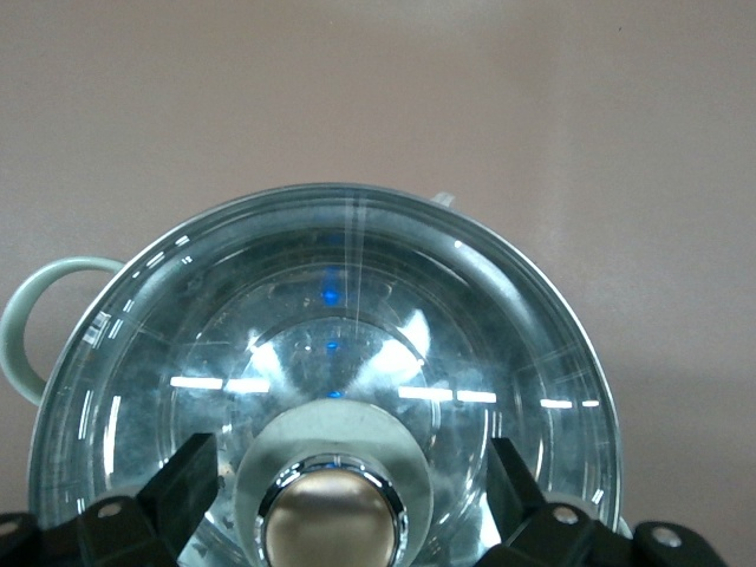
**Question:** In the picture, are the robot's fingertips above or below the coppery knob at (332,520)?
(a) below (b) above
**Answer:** (b)

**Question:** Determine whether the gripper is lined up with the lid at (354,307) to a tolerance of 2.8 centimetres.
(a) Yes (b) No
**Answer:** (b)

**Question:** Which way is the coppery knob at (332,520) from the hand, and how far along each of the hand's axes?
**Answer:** left 0.4 centimetres, down 0.2 centimetres and back 3.3 centimetres

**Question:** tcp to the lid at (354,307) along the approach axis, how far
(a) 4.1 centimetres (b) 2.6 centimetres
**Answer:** (a)

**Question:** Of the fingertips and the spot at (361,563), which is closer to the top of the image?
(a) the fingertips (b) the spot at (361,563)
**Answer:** (a)

